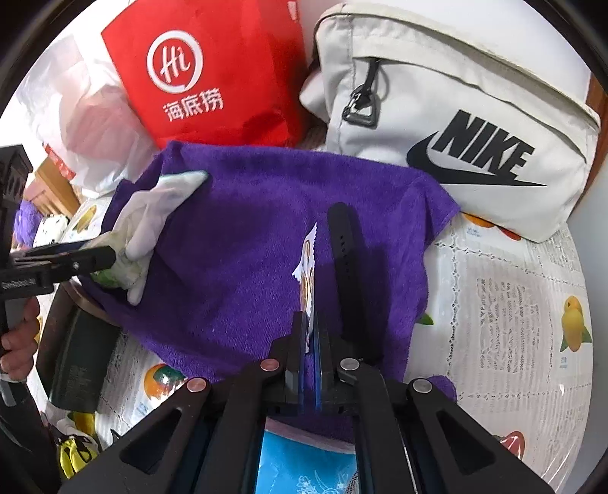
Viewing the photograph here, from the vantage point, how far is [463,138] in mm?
138

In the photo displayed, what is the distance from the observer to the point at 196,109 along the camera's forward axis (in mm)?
214

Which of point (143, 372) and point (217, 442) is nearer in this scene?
point (217, 442)

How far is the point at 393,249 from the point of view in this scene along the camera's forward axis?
0.165 metres

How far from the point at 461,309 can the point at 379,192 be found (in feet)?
0.393

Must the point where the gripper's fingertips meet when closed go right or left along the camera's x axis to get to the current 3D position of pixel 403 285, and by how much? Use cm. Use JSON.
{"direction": "right", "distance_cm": 5.9}

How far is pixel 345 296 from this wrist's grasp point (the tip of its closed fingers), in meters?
0.043

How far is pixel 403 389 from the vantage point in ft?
0.227

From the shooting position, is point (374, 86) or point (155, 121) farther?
point (155, 121)

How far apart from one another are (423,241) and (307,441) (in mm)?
140

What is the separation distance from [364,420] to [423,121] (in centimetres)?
19.4

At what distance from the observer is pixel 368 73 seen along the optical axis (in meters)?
0.146

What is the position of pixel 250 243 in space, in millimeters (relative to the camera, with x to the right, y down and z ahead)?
(-51, -13, 198)

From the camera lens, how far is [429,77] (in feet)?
0.399

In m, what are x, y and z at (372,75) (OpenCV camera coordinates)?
(0.053, -0.151, 0.144)

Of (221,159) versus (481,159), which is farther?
(221,159)

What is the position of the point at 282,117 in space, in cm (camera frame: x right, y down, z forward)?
(-2.9, -15.5, 22.4)

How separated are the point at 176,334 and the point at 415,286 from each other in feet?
0.585

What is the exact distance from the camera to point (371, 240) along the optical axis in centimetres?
18.1

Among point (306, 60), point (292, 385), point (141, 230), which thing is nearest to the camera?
point (292, 385)

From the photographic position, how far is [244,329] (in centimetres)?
16.0

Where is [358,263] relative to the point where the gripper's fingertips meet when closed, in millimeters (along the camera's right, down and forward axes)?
(36, -33, 42)

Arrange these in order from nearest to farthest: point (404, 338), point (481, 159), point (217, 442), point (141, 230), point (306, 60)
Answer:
1. point (217, 442)
2. point (404, 338)
3. point (481, 159)
4. point (141, 230)
5. point (306, 60)

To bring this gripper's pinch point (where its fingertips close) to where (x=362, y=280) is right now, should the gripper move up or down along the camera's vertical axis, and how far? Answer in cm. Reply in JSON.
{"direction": "up", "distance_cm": 2.1}

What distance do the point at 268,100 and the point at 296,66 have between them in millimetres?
62

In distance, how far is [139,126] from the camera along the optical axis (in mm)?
257

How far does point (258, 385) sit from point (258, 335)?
92mm
